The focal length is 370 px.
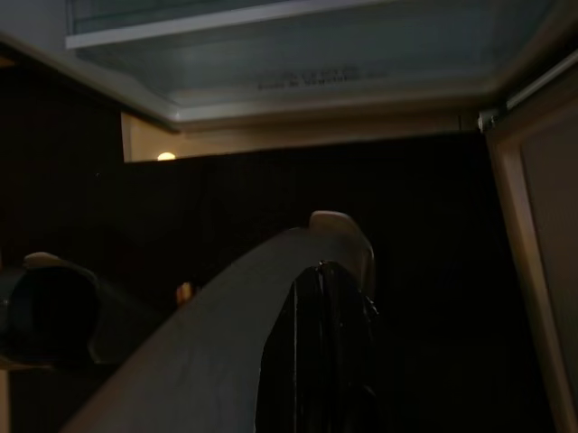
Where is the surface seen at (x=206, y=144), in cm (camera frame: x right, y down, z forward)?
(-15.4, -12.2, 67.7)

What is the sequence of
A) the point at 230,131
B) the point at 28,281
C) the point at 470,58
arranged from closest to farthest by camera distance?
the point at 28,281 < the point at 470,58 < the point at 230,131

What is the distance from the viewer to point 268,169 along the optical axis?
2.053 feet

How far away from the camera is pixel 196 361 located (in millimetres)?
100

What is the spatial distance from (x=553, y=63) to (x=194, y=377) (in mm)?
462

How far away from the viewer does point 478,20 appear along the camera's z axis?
1.251 feet

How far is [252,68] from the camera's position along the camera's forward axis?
47.2 centimetres

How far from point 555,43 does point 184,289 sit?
612 millimetres

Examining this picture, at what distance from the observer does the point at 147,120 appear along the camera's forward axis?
1.842 ft

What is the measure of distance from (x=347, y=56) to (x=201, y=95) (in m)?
0.228

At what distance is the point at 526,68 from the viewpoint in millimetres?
421

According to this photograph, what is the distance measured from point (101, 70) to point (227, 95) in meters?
0.189

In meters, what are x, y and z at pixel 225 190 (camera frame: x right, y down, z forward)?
(-0.112, -0.035, 0.640)

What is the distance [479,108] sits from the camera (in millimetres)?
564

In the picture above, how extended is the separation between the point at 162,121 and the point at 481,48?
1.521ft

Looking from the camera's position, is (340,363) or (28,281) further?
(28,281)

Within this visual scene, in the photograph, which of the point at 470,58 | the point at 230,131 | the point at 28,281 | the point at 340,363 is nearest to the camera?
the point at 340,363

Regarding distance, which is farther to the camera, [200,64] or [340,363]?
[200,64]

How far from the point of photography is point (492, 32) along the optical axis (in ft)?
1.339

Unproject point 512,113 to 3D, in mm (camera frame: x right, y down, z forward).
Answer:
(307, -134, 500)

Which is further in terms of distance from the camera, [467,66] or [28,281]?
[467,66]

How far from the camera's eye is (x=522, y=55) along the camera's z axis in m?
0.418

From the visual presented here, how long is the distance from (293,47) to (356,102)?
0.176m
